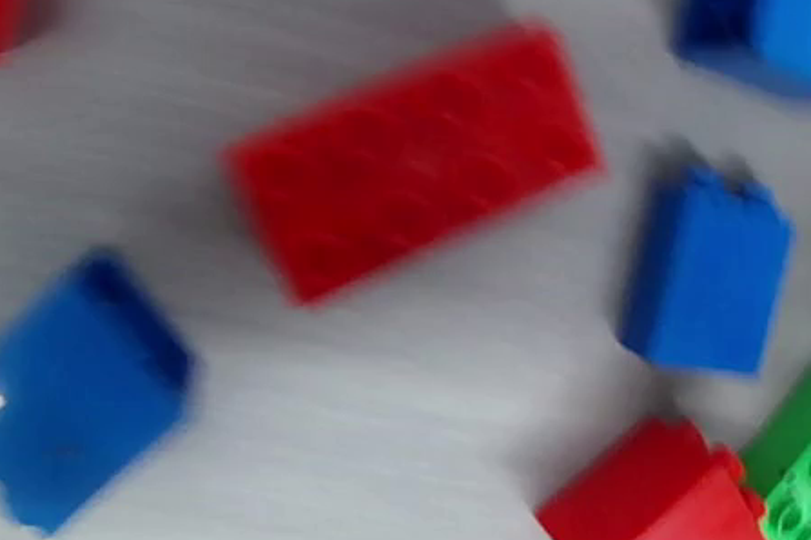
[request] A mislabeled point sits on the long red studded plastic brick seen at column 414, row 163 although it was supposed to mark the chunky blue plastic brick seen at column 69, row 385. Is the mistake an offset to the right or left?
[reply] Right.
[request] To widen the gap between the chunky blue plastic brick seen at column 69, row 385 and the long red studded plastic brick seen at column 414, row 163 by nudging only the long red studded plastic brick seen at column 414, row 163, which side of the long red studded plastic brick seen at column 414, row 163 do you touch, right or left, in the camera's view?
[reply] Left.
